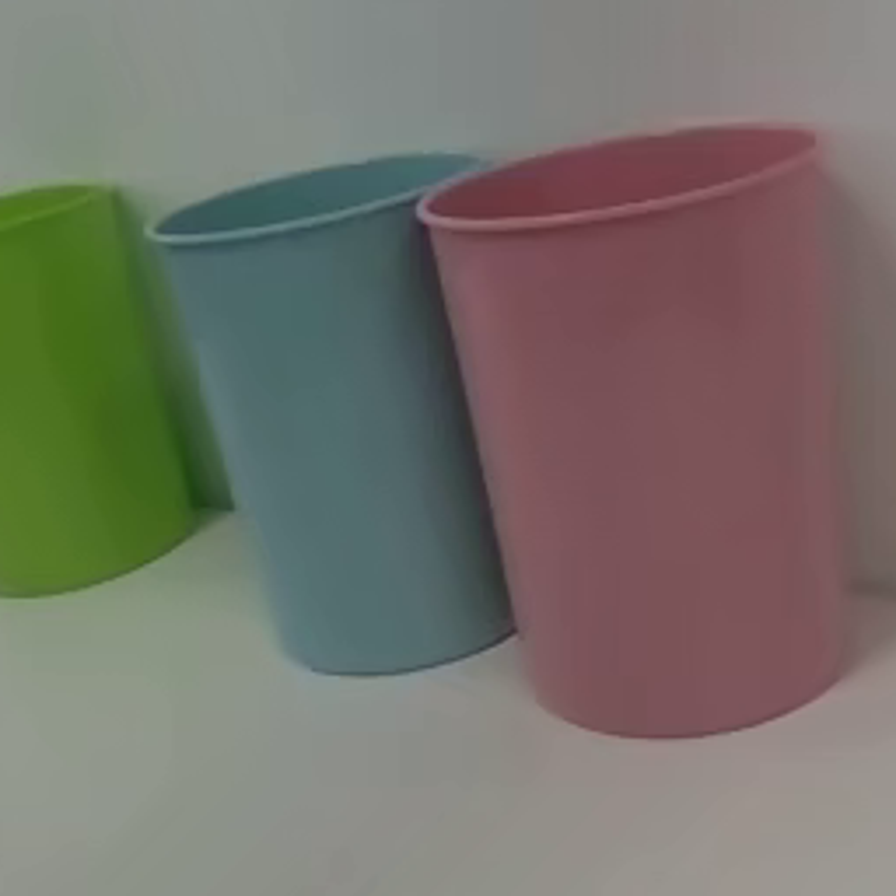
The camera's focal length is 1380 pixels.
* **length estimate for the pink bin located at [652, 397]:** 9.8 in
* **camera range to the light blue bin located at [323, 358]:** 22.5 in
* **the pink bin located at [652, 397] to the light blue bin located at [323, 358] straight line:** 6.1 in
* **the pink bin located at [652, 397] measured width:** 5.2 in
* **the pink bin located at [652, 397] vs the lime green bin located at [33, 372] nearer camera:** the pink bin
